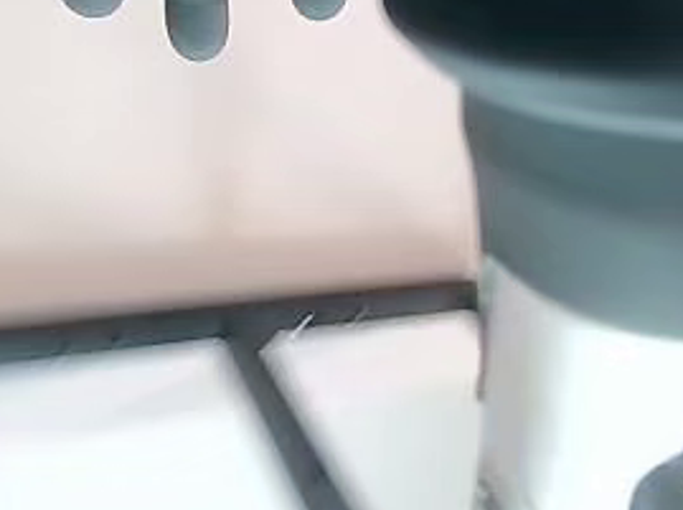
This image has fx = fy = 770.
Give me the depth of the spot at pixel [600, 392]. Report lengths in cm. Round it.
Somewhere near 8 cm.

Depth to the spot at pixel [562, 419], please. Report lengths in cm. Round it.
Close to 8 cm.

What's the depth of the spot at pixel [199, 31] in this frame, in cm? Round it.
About 18 cm from the camera.

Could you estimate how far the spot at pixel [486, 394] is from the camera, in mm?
I'd estimate 89 mm.

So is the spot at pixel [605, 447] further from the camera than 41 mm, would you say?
Yes.

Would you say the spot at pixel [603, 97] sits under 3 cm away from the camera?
No.

